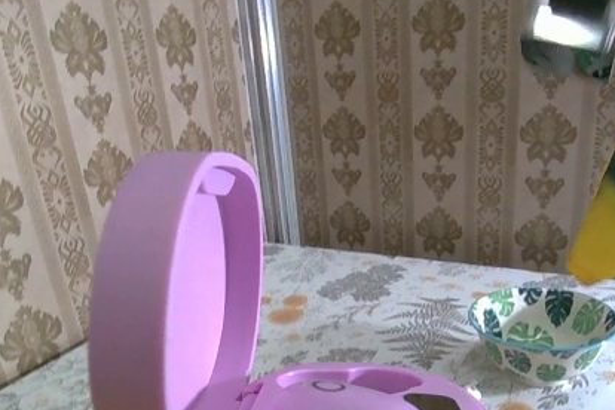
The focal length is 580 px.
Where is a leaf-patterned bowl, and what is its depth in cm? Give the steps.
Location: (544, 334)
Opposite edges: (480, 336), (612, 336)
Apparent span = 612 - 480 = 132 px
True span ≈ 11.4 cm
Distance from the camera = focal length · true span / apparent span = 580 · 11.4 / 132 = 50.1 cm
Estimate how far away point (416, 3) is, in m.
0.72
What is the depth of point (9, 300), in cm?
54.9
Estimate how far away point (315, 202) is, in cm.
89.5
